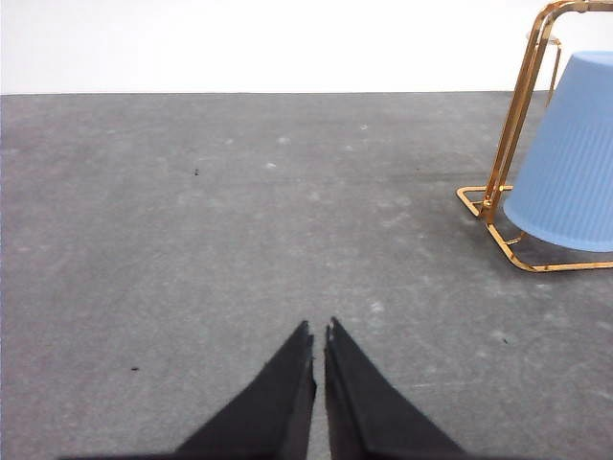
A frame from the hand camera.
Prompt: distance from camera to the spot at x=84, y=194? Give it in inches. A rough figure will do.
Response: approximately 16 in

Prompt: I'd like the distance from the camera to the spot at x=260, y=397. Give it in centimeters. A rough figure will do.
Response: approximately 8 cm

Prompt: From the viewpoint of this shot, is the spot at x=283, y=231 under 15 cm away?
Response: no

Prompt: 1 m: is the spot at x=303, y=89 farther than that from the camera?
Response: no

